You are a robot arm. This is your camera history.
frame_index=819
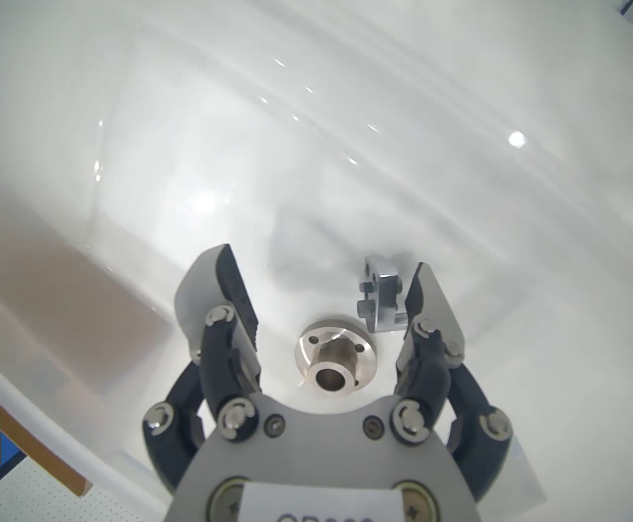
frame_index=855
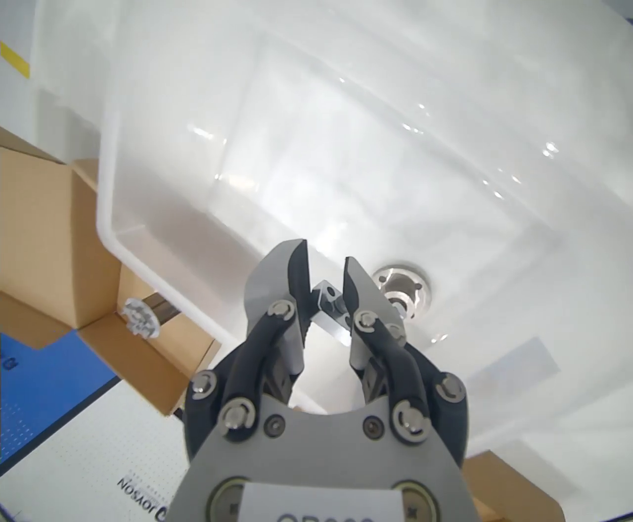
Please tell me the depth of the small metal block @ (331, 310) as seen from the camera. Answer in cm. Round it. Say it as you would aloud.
Thirteen centimetres.

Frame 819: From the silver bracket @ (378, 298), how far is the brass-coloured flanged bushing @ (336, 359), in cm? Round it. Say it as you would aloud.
Five centimetres.

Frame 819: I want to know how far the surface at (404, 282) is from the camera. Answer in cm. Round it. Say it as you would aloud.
Fourteen centimetres.

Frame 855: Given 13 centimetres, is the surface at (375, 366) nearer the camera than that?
Yes.

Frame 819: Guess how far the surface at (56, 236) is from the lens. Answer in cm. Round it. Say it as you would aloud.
Seventeen centimetres.

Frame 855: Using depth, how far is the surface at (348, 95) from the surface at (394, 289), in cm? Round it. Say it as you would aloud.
Fifteen centimetres.

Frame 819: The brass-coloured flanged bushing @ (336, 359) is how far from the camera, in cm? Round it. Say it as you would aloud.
Fourteen centimetres.

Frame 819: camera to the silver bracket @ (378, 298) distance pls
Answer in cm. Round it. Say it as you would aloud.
Twelve centimetres.

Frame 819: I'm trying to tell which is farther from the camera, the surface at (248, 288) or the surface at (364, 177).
The surface at (248, 288).

